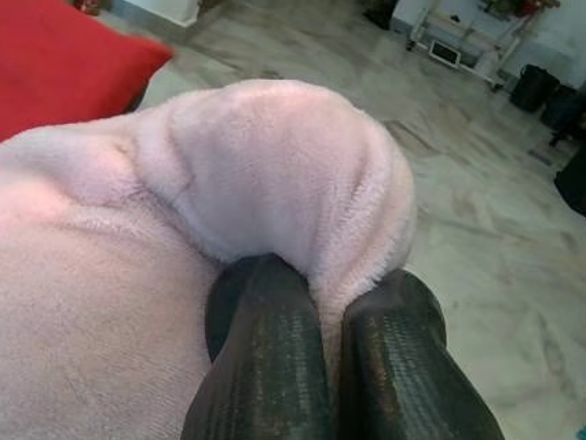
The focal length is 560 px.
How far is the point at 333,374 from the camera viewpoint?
77mm

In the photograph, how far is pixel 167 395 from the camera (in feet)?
0.309

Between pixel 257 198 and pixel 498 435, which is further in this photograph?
pixel 257 198

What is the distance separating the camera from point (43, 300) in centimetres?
9.3

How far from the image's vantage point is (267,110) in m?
0.089

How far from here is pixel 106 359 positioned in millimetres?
93

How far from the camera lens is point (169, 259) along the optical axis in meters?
0.102

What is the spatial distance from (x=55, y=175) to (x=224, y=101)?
38 millimetres

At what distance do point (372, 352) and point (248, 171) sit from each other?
3.7 cm

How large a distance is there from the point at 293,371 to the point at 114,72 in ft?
2.735

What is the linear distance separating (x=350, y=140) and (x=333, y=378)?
3.5 cm

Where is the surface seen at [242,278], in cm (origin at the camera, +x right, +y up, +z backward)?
(-0.8, -0.9, -9.0)

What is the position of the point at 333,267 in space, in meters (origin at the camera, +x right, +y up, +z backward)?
(0.006, -0.007, -0.079)

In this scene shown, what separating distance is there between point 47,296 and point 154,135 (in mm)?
35

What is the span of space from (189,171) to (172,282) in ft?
0.068

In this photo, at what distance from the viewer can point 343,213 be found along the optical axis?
80mm

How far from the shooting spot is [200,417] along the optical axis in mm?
62

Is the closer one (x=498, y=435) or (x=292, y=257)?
(x=498, y=435)

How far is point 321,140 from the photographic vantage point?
0.084 meters

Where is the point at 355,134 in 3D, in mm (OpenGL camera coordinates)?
(10, 13, -86)

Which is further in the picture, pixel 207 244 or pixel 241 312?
pixel 207 244
